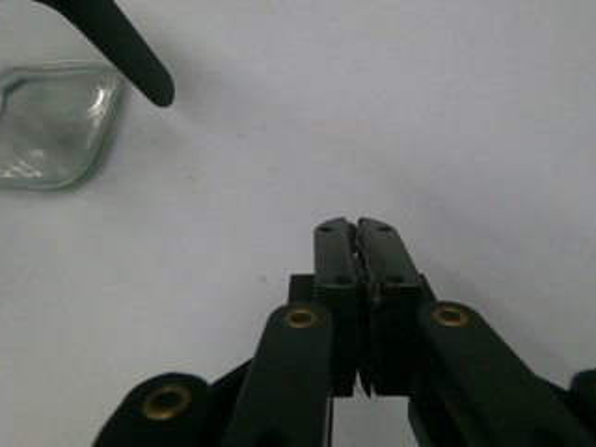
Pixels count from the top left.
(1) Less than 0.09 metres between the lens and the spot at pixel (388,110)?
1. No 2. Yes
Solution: 1. No
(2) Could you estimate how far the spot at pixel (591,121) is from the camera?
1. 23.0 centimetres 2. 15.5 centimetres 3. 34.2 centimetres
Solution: 2. 15.5 centimetres
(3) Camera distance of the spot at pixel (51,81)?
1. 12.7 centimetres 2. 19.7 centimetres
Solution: 2. 19.7 centimetres
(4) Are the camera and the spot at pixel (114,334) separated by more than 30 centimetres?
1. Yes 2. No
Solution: 2. No
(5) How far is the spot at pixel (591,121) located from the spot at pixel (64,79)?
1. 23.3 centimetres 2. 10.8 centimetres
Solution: 1. 23.3 centimetres
